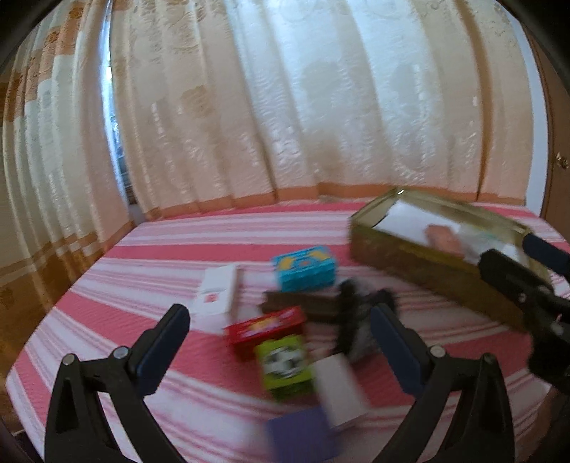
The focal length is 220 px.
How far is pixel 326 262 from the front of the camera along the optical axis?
223mm

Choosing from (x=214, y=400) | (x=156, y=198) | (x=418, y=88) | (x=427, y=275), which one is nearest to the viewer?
(x=214, y=400)

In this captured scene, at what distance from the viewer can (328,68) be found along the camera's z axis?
30.1 centimetres

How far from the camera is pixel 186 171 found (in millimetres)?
451

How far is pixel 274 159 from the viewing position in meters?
0.40

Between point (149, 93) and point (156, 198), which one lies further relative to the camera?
point (156, 198)

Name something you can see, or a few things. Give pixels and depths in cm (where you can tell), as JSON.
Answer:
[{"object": "brown box", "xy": [303, 304]}, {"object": "gold tin", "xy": [438, 263], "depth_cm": 17.6}, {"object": "red box", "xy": [265, 326], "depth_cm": 16.1}, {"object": "purple box", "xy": [301, 432]}, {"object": "green box", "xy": [285, 363], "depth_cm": 13.1}, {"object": "white box", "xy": [217, 289], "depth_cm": 21.6}]

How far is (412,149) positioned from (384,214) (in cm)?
17.0

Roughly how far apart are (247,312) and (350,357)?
0.12 meters

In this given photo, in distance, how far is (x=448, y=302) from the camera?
17.6 cm

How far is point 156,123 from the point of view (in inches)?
15.05

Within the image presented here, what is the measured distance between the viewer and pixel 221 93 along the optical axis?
13.12 inches

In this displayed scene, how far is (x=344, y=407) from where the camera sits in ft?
0.30

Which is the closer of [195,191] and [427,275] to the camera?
[427,275]

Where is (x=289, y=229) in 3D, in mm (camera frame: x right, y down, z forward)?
(18, -23, 366)

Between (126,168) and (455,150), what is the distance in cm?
82.1

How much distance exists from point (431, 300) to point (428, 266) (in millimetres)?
37

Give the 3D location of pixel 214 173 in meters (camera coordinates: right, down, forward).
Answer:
(-0.142, -0.154, 0.449)
